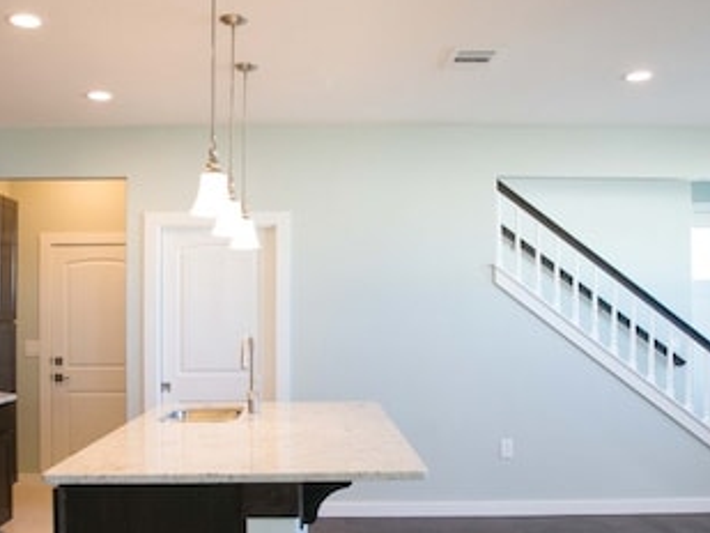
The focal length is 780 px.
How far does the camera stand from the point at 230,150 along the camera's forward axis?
5048 mm

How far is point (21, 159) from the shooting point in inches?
202

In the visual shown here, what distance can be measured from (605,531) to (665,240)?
2773 millimetres

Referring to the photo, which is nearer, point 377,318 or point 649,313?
point 377,318

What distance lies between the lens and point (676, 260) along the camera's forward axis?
6.44 meters

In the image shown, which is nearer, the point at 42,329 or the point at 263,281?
the point at 263,281

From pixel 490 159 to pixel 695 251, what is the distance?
2858 mm

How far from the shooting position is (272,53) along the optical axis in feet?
12.3

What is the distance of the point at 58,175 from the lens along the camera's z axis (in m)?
5.16

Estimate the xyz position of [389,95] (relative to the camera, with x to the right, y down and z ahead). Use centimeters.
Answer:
(19, -96, 448)

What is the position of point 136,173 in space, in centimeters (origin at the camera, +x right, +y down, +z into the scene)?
(-143, -60, 513)

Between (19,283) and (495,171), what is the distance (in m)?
3.74

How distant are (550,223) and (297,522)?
139 inches

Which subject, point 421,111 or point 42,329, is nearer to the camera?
point 421,111

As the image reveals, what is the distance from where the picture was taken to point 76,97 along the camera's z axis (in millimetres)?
4472

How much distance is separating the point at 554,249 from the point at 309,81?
2581 millimetres

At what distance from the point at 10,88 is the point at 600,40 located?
3.05 m

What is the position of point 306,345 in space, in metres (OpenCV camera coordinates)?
(-0.31, 0.52, 5.05)

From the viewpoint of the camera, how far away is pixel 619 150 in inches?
208

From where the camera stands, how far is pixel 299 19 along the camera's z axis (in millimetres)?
3348

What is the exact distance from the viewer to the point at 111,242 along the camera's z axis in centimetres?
608
